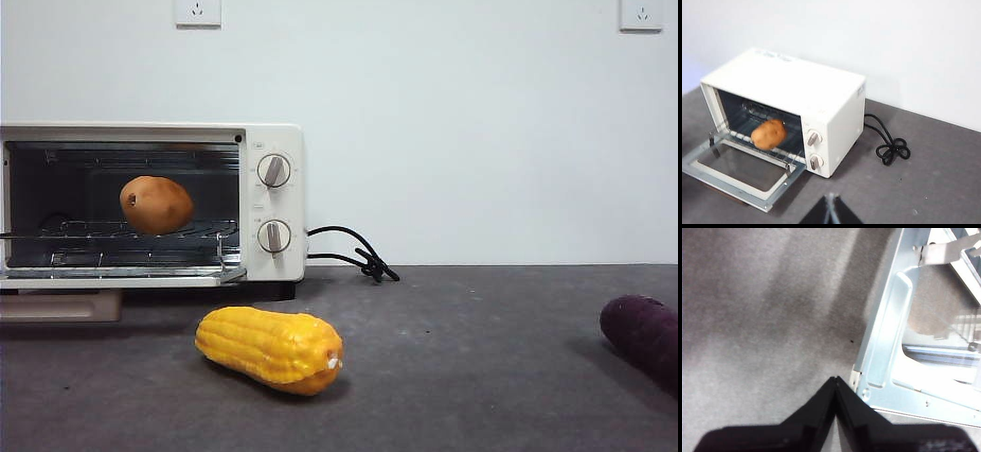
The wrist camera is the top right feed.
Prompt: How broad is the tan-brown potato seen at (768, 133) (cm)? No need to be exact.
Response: 8 cm

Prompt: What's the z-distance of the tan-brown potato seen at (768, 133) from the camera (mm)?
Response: 692 mm

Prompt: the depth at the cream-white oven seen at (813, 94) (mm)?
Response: 676 mm

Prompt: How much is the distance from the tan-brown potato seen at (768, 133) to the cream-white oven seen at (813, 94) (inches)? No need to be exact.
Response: 5 in

